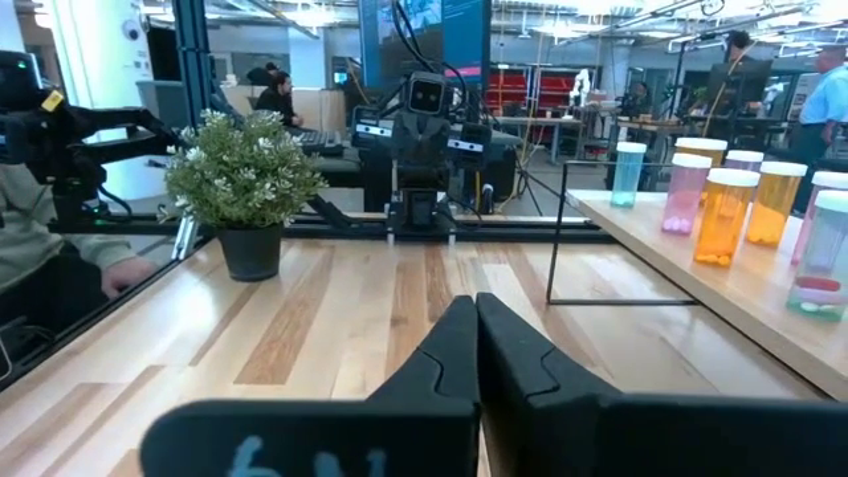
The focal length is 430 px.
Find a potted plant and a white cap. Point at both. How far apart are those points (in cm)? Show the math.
Potted plant: at (243, 179), depth ~ 50.1 cm
White cap: at (740, 178), depth ~ 26.6 cm
Gap in the image plane ~ 41.3 cm
Depth gap = 50.1 - 26.6 = 23.5 cm
Straight-line distance = sqrt(gap in the image plane**2 + depth gap**2) = sqrt(41.3**2 + 23.5**2) = 47.5 cm
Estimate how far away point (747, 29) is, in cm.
401.9
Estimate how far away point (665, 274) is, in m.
0.300
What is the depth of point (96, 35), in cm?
380.8
